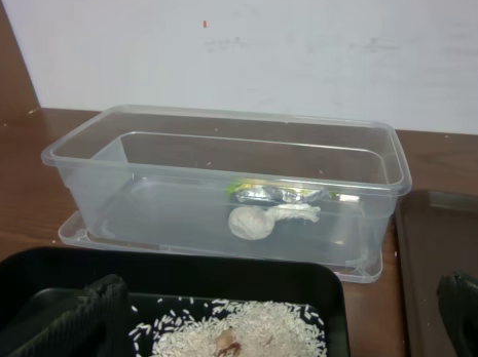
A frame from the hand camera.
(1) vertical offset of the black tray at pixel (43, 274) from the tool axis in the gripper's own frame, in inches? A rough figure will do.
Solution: 5 down
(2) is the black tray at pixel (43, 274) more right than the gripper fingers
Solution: nope
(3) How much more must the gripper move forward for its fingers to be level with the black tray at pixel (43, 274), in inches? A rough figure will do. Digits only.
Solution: 6
